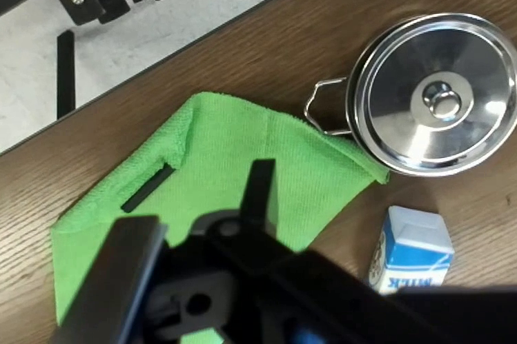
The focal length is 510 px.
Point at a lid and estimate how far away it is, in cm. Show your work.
Location: (436, 97)
Opposite edges: (373, 154), (502, 33)
Span in the image = √((502 − 373)² + (154 − 33)²) = 177 px
True span ≈ 10.1 cm
Distance from the camera = focal length × true span ÷ span in the image = 510 × 10.1 ÷ 177 = 29.1 cm
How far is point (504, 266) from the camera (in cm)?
38.0
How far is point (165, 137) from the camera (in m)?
0.322
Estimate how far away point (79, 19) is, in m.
0.237
